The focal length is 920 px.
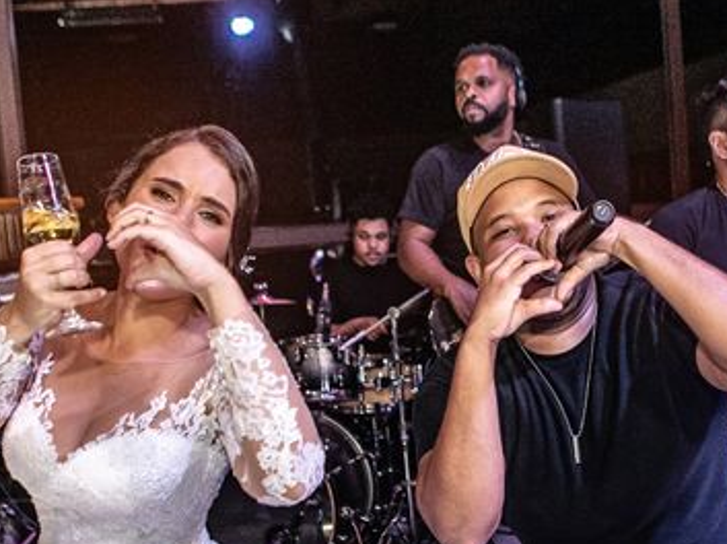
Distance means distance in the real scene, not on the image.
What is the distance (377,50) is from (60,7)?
5222 millimetres

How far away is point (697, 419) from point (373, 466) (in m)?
3.84

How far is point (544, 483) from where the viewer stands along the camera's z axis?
2049mm

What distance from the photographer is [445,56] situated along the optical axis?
15460 mm

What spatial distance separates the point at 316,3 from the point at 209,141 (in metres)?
12.9

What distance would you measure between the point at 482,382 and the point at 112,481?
777 mm

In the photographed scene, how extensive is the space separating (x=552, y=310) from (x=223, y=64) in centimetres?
1348

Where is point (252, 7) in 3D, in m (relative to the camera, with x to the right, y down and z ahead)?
(-1.53, -3.68, 13.38)

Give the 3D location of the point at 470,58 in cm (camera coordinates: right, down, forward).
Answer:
(50, -98, 432)

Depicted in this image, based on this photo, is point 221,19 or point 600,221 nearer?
point 600,221

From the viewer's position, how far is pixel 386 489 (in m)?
5.75

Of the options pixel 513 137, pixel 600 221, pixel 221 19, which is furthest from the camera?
pixel 221 19

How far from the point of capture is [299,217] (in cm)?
1356

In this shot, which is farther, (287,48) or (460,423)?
(287,48)

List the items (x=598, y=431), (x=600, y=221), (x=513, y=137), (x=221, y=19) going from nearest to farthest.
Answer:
(x=600, y=221) → (x=598, y=431) → (x=513, y=137) → (x=221, y=19)

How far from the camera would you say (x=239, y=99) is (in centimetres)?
1505

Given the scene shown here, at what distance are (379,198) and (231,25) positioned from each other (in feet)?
26.7

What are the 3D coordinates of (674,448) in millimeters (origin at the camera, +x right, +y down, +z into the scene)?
(693, 391, 1996)

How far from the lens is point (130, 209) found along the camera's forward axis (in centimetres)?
177

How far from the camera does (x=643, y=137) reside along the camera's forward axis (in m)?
12.8

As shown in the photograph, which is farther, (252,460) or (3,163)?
(3,163)

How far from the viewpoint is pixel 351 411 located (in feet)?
18.4

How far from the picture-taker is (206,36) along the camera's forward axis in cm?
1477
